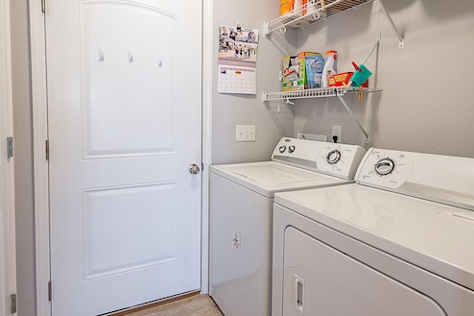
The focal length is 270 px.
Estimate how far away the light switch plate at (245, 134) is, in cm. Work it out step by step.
Edges: (235, 133), (255, 133)
Physical size ≈ 15.6 cm
Size in the image = 255 - 235 = 20 px
Depth = focal length · physical size / size in the image = 270 · 15.6 / 20 = 210.6 cm
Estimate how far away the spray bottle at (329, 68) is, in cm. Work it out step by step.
Edges: (331, 49), (328, 86)
Physical size ≈ 23.6 cm
Size in the image = √((331 - 328)² + (86 - 49)²) = 37 px
Depth = focal length · physical size / size in the image = 270 · 23.6 / 37 = 172.2 cm
